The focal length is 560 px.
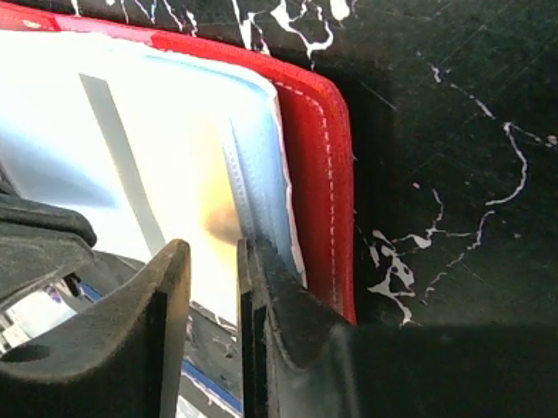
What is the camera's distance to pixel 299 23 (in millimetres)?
104

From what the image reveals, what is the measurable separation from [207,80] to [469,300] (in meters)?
0.07

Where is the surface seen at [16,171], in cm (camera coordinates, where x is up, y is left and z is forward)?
(1.5, 10.5, 21.7)

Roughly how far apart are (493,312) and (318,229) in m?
0.04

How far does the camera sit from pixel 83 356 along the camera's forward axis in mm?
69

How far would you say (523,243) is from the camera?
102 mm

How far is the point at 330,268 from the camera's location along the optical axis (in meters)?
0.14

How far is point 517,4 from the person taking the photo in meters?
0.08

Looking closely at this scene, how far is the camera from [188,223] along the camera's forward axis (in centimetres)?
16.3

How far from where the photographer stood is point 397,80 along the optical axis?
0.10 metres

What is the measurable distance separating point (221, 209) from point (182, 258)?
1.8cm

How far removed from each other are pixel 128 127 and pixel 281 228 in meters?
0.05

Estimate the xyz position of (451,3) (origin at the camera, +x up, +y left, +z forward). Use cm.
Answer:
(3.0, -2.6, 8.3)

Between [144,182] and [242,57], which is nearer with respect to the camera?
[242,57]

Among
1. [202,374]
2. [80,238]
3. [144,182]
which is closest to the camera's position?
[144,182]

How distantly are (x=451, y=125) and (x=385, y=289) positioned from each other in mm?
54

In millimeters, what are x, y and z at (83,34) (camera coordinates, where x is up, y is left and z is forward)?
(48, 54, 149)

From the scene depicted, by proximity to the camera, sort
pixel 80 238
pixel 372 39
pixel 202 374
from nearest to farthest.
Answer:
pixel 372 39
pixel 80 238
pixel 202 374

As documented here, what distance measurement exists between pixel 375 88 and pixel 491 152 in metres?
0.02

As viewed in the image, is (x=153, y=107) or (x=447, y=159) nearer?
(x=447, y=159)

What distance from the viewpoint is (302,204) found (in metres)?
0.13

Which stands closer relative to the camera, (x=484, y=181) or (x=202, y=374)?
(x=484, y=181)

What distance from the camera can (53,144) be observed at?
0.18m
